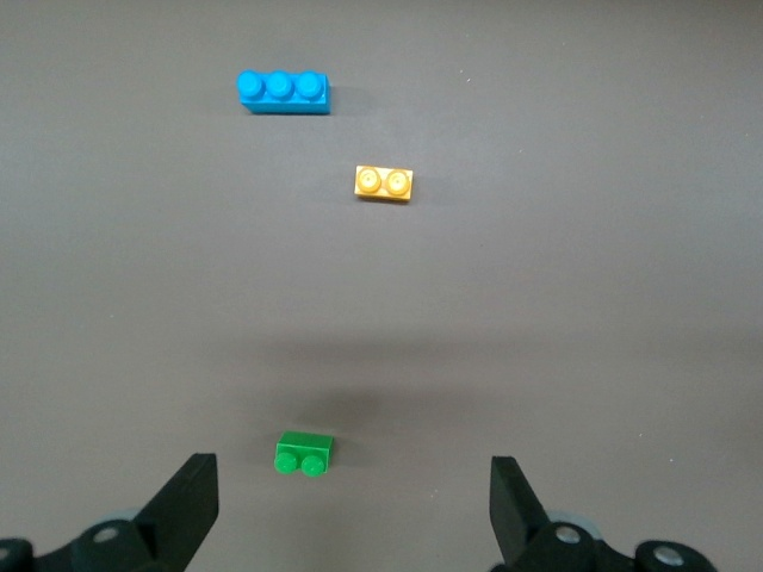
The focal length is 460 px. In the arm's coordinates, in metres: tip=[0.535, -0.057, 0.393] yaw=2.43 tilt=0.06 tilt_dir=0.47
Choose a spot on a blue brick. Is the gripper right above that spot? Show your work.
Blue brick: at (279, 92)
Spot straight below the gripper: (384, 294)
Offset right in the image: about -0.105 m
Offset up in the image: about 0.224 m
Image right, in the arm's axes = (cos(yaw), sin(yaw)) = (cos(2.43), sin(2.43)) = (-0.757, 0.653)
Image up, in the arm's axes = (-sin(yaw), cos(yaw)) = (-0.653, -0.757)
Move = offset right * image right + offset up * image up = -0.105 * (-0.757, 0.653) + 0.224 * (-0.653, -0.757) = (-0.067, -0.238) m
New position = tip + move = (0.535, -0.057) + (-0.067, -0.238) = (0.468, -0.295) m
Length of the move = sqrt((-0.067)^2 + (-0.238)^2) = 0.247 m
Lined up (within 0.02 m)? 0.247 >= 0.02, so no
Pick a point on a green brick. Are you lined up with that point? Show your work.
Green brick: at (305, 452)
Spot straight below the gripper: (384, 294)
Offset right in the image: about -0.095 m
Offset up in the image: about -0.179 m
Image right, in the arm's axes = (cos(yaw), sin(yaw)) = (cos(2.43), sin(2.43)) = (-0.757, 0.653)
Image up, in the arm's axes = (-sin(yaw), cos(yaw)) = (-0.653, -0.757)
Move = offset right * image right + offset up * image up = -0.095 * (-0.757, 0.653) + (-0.179) * (-0.653, -0.757) = (0.189, 0.073) m
New position = tip + move = (0.535, -0.057) + (0.189, 0.073) = (0.724, 0.016) m
Length of the move = sqrt(0.189^2 + 0.073^2) = 0.203 m
Lined up (within 0.02 m)? 0.203 >= 0.02, so no
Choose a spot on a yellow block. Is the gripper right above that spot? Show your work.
Yellow block: at (383, 184)
Spot straight below the gripper: (384, 294)
Offset right in the image: about 0.002 m
Offset up in the image: about 0.127 m
Image right, in the arm's axes = (cos(yaw), sin(yaw)) = (cos(2.43), sin(2.43)) = (-0.757, 0.653)
Image up, in the arm's axes = (-sin(yaw), cos(yaw)) = (-0.653, -0.757)
Move = offset right * image right + offset up * image up = 0.002 * (-0.757, 0.653) + 0.127 * (-0.653, -0.757) = (-0.084, -0.095) m
New position = tip + move = (0.535, -0.057) + (-0.084, -0.095) = (0.451, -0.152) m
Length of the move = sqrt((-0.084)^2 + (-0.095)^2) = 0.127 m
Lined up (within 0.02 m)? 0.127 >= 0.02, so no
